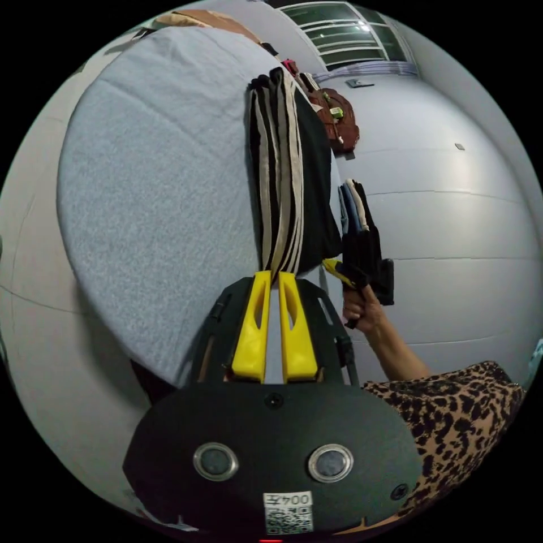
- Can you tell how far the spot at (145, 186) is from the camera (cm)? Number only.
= 7.8
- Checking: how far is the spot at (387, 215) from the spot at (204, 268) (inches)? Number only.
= 52.7
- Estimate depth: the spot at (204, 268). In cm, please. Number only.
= 12.4
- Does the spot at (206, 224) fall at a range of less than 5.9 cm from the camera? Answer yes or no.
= no
